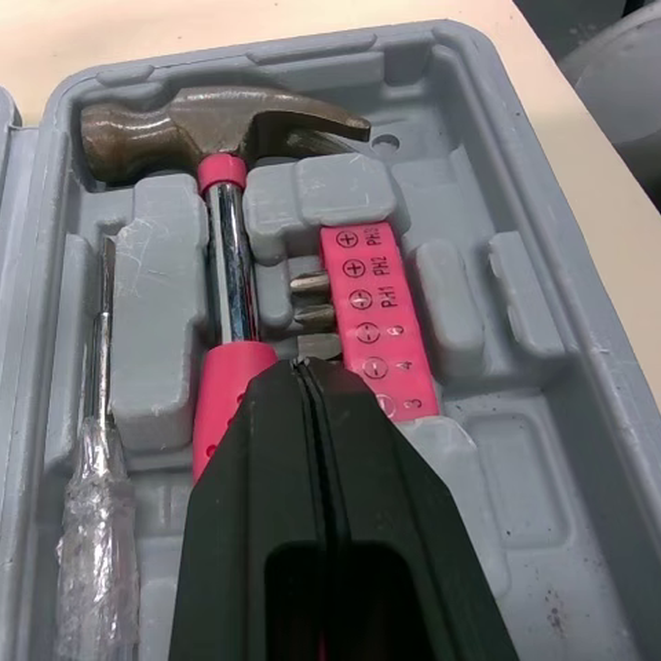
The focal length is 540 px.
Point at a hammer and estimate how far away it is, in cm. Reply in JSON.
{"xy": [218, 138], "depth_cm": 13.9}
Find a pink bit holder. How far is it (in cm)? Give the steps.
Position in the image: (378, 317)
Opposite edges: (338, 330), (416, 313)
Size in the image = √((416 − 338)² + (330 − 313)²) = 80 px
Real size ≈ 1.6 cm
Distance from the camera = focal length × real size ÷ size in the image = 540 × 1.6 ÷ 80 = 10.8 cm
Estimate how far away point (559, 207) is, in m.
0.116
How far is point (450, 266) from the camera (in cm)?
11.6
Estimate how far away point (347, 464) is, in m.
0.065
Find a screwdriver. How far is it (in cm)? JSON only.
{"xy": [98, 537], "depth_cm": 10.1}
